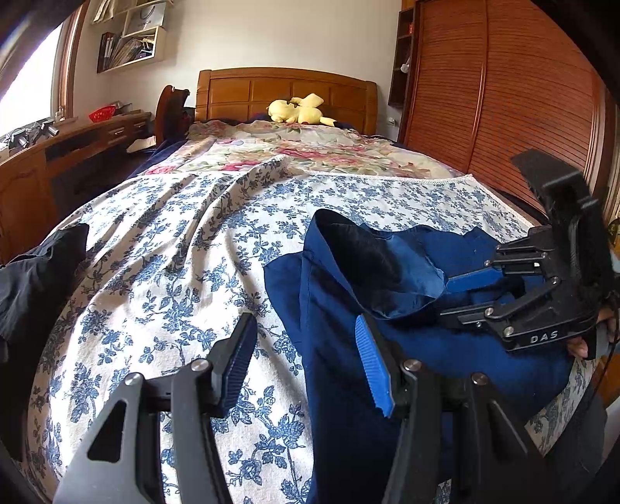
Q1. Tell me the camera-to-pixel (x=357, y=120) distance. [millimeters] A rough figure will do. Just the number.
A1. 1715

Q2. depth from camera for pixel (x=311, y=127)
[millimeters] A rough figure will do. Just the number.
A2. 1422

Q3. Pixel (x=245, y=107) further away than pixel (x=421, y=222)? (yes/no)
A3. yes

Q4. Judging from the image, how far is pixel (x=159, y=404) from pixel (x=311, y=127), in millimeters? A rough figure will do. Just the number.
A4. 1647

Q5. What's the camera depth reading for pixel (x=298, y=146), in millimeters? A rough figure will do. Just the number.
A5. 1118

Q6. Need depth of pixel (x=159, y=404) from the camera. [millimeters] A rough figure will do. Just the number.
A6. 57

